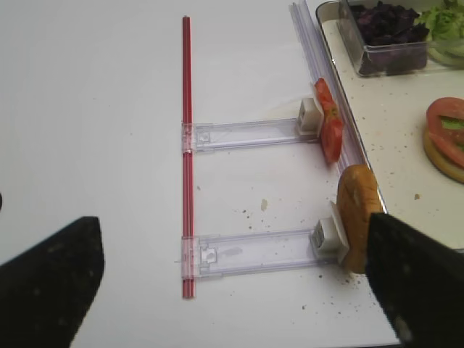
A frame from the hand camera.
Q: How far should you strafe to line up with the tomato slice at (x=446, y=139)?
A: right by 8.7 in
Q: What's the forward offset of the tomato slice at (x=446, y=139) from the fingertips along the tool axis?
A: 9.6 in
